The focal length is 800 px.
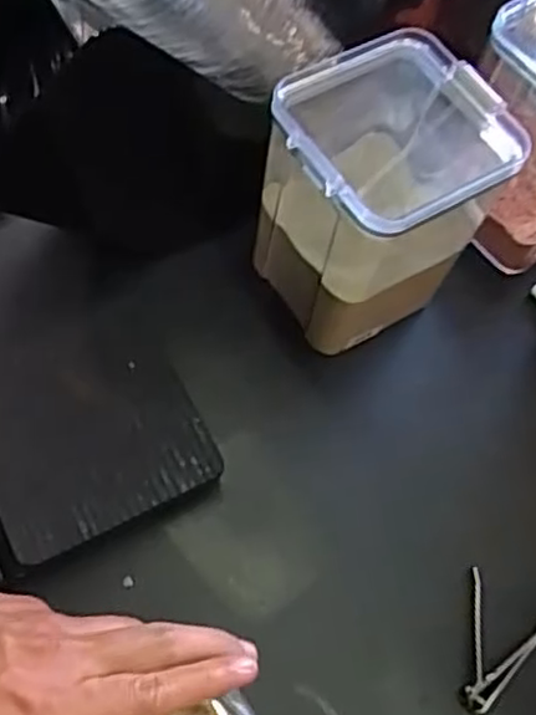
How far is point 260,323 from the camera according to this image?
1.763 feet

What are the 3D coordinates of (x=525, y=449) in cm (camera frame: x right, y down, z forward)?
(16.8, 6.0, 54.1)

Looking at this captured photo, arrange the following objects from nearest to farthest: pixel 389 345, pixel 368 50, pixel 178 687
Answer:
pixel 178 687
pixel 368 50
pixel 389 345

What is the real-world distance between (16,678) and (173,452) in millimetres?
168

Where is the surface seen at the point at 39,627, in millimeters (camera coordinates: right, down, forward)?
(-103, 121, 355)

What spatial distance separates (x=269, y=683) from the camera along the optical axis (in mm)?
453

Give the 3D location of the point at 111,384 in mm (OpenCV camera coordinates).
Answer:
(-96, 17, 487)

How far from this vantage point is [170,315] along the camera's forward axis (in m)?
0.52

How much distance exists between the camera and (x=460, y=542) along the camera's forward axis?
0.51 meters

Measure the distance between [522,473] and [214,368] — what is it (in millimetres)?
211

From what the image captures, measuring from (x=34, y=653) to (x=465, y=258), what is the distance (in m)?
0.39

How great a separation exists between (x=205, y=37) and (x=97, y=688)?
0.32 meters

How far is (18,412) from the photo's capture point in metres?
0.47

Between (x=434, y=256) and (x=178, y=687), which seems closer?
(x=178, y=687)

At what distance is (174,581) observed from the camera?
47.2cm

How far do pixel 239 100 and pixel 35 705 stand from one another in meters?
0.34

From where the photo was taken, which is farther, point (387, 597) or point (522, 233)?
point (522, 233)

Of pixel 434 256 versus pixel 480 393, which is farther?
pixel 480 393

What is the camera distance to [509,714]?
18.14 inches

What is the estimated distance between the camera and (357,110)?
0.51m

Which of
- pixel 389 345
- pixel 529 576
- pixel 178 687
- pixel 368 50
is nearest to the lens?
pixel 178 687

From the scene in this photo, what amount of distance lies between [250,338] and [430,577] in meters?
0.18

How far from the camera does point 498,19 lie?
1.568 feet
